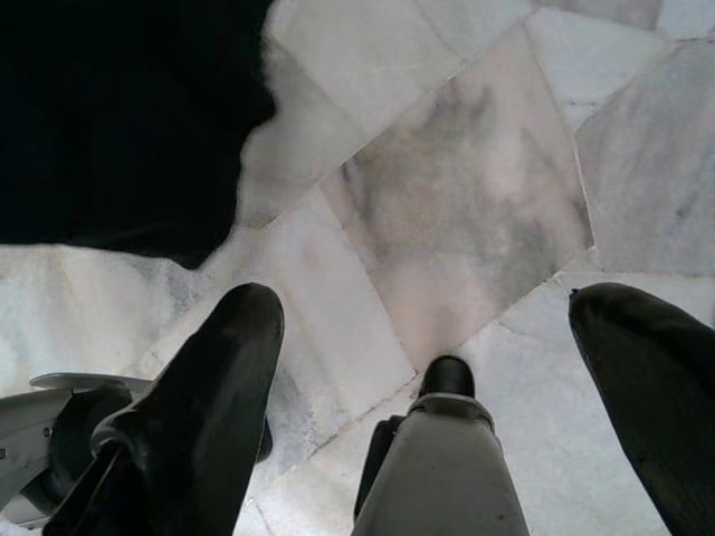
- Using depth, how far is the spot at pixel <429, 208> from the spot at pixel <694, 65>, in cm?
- 40.0 cm.
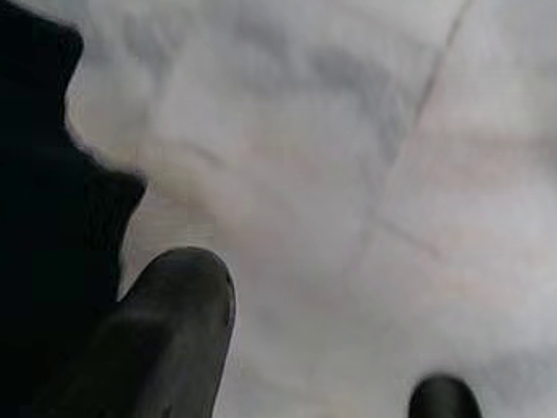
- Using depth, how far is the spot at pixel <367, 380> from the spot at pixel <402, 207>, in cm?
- 17.7 cm.
